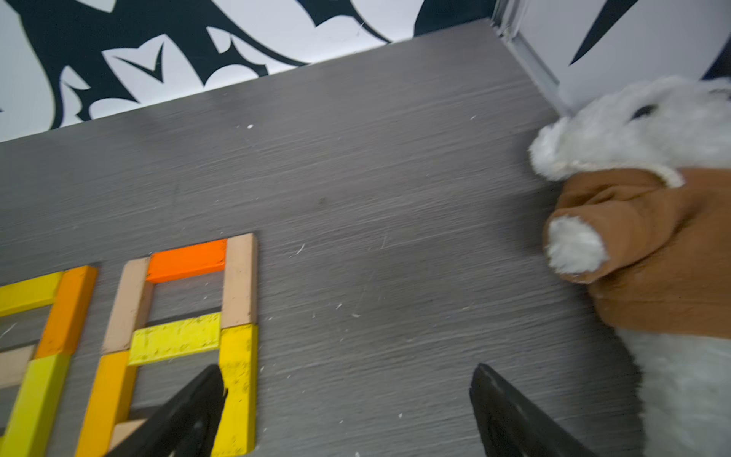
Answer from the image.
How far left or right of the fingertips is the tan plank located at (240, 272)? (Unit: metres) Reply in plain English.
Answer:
To line the gripper up with the tan plank located at (240, 272), it needs to move 0.120 m left.
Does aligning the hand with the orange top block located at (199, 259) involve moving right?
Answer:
No
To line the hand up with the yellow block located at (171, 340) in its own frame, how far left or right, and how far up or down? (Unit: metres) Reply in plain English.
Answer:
To center the yellow block located at (171, 340) on the tool axis, the gripper moves 0.177 m left and 0.111 m down.
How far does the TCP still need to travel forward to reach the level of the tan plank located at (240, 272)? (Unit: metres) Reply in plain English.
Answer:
Only counting the approach direction, the tan plank located at (240, 272) is forward of the fingertip plane by 0.157 m.
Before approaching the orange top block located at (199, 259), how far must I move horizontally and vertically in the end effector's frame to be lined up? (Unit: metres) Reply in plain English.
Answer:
In gripper coordinates, pointing the fingers straight at the orange top block located at (199, 259) calls for a shift of 0.171 m left and 0.064 m down.
